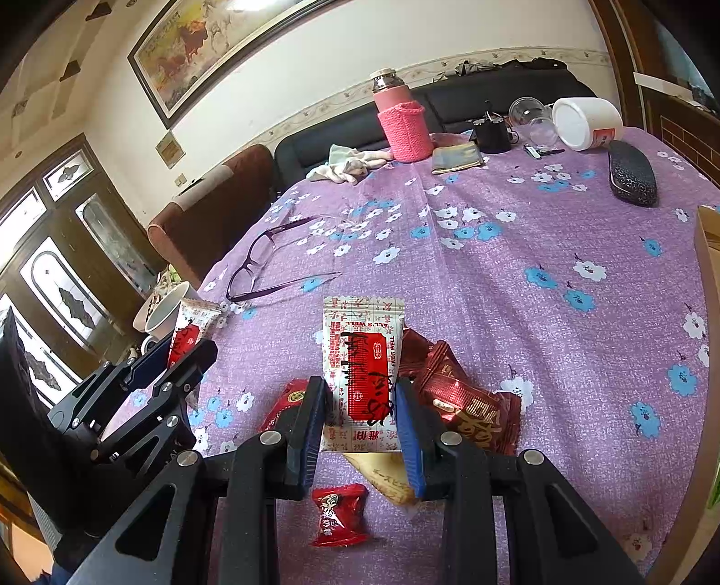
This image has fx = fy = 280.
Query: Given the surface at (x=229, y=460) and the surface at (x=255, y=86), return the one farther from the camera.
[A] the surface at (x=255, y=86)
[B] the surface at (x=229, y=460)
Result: [A]
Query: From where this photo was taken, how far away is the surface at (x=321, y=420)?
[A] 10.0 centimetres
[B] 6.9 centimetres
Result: [A]
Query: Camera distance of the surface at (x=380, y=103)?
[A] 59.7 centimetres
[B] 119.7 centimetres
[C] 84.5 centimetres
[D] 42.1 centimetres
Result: [D]
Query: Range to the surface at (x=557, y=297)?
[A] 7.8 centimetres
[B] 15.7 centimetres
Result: [B]
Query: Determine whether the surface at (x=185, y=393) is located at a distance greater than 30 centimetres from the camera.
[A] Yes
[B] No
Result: [B]
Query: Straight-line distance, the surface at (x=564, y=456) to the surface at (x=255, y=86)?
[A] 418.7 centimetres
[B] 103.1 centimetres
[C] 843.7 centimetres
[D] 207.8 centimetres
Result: [D]
